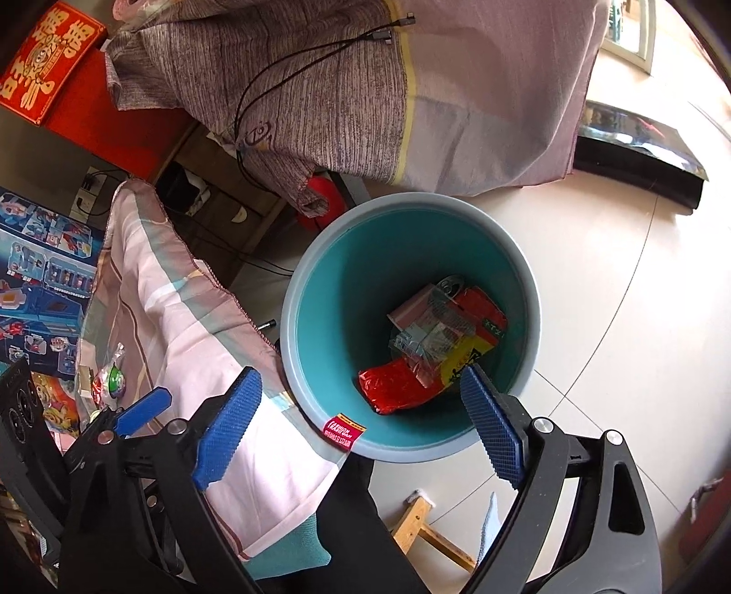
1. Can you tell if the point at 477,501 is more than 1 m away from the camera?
No
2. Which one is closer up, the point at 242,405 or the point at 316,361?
The point at 242,405
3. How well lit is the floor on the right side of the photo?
Brightly lit
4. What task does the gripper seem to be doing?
It seems to be putting wrappers and other rubbish into a bin.
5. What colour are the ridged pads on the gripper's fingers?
Blue
